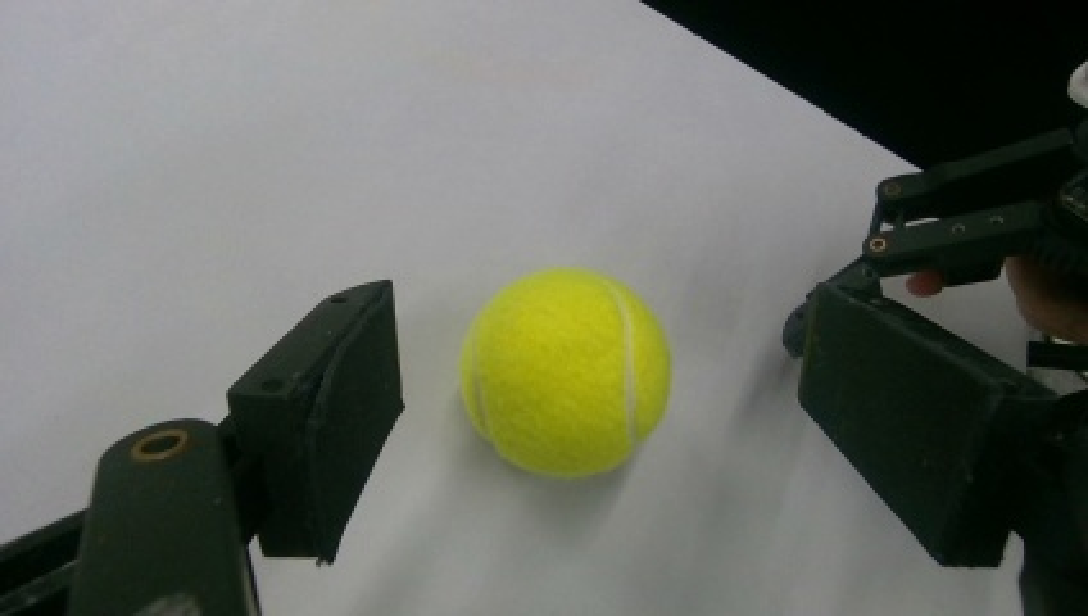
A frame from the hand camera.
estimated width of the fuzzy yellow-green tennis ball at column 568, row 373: 6 cm
